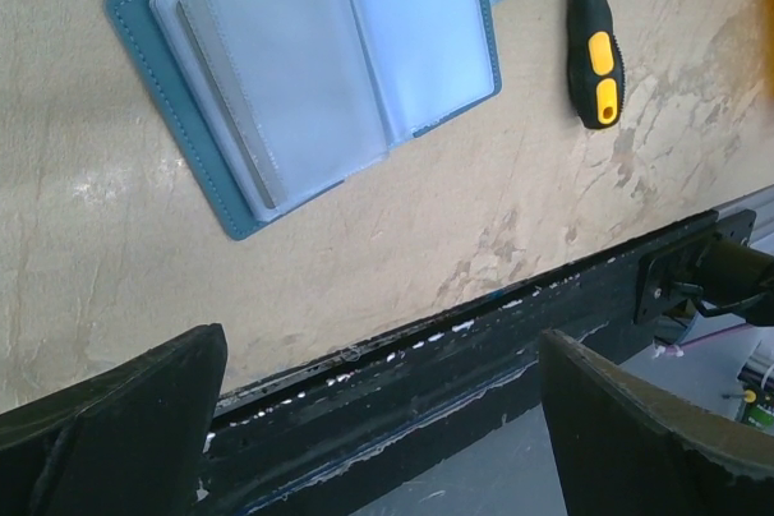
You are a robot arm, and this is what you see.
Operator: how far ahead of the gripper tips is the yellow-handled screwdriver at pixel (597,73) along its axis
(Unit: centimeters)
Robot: The yellow-handled screwdriver at pixel (597,73): 20 cm.
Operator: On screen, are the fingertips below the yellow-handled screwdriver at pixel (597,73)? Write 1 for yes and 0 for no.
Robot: 1.
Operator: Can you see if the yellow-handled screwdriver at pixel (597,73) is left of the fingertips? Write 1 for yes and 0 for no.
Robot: 0
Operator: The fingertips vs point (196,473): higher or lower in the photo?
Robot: In the photo, the fingertips appear higher than point (196,473).
